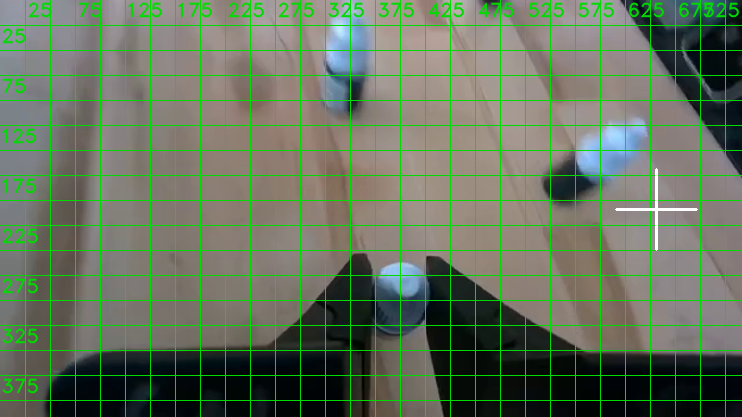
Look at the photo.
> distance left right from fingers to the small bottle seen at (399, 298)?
Left by 0.4 centimetres
